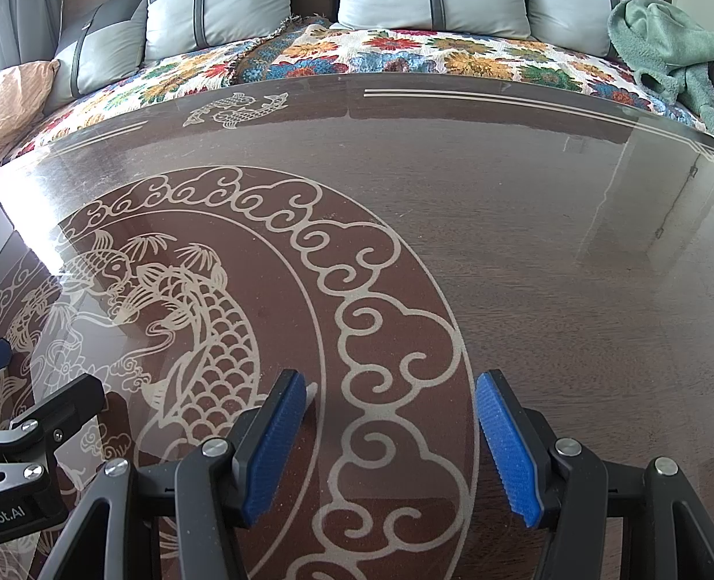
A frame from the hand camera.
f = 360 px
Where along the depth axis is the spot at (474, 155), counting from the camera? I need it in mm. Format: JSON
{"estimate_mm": 217}
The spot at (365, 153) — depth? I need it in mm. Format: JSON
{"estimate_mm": 224}
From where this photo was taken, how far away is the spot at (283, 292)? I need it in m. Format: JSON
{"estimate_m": 0.156}
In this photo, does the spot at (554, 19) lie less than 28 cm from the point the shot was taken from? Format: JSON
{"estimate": false}
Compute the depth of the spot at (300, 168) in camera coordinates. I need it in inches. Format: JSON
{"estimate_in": 8.6}
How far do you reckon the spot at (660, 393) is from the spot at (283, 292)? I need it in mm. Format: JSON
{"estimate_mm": 176}
